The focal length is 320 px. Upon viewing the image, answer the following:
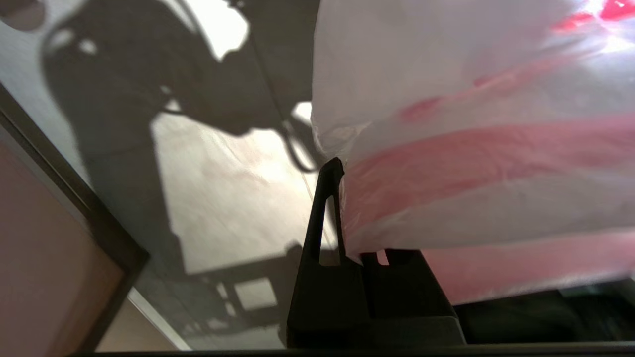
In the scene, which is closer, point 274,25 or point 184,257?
point 274,25

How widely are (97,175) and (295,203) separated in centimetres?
28.3

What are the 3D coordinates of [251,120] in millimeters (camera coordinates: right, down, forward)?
(-83, -80, 408)

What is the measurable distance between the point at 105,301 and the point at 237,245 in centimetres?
20.1

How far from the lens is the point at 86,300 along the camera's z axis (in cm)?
43.7

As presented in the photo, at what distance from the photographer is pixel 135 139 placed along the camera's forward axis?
42.3 cm

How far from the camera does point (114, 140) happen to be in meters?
0.423

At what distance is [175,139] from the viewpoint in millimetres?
423

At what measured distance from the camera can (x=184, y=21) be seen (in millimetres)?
347

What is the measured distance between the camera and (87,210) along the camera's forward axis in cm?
46.5

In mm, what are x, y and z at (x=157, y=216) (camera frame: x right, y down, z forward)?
(-245, 51, 494)

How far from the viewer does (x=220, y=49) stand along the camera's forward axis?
0.364m

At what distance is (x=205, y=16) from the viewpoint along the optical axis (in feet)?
1.135

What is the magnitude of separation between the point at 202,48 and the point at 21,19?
0.191 m

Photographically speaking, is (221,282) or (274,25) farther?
(221,282)

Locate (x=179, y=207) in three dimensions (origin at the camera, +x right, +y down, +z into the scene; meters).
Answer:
(-0.207, 0.035, 0.485)

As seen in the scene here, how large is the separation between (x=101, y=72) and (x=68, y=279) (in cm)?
27.3

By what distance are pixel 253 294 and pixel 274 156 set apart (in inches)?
11.66

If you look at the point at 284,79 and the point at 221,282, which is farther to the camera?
the point at 221,282

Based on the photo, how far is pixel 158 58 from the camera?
368 millimetres

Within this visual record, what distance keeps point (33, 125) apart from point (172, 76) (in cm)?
20.2
